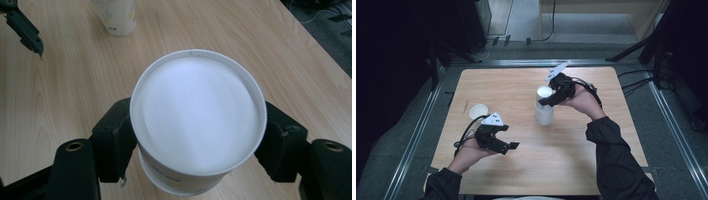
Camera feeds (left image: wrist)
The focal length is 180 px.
<question>Give me the range from the camera to the spot at pixel (x=280, y=30). Tell me briefly.</question>
<answer>It's 13 inches away.</answer>
<question>Does the camera see the single cup at pixel (x=113, y=15) at a greater distance than the top cup at pixel (x=198, y=121)? Write 1 for yes and 0 for no.</question>
<answer>1</answer>
<question>Does the camera see the spot at pixel (x=153, y=80) from a shorter distance than the spot at pixel (x=331, y=10)? Write 1 for yes and 0 for no.</question>
<answer>1</answer>
<question>What's the camera's distance to the spot at pixel (x=149, y=86)? Tell me briefly.</question>
<answer>About 3 inches.</answer>
<question>Could you estimate how much farther the spot at pixel (x=132, y=66) is from the camera than the spot at pixel (x=286, y=140)? Tell me briefly.</question>
<answer>Depth difference is 9 inches.</answer>
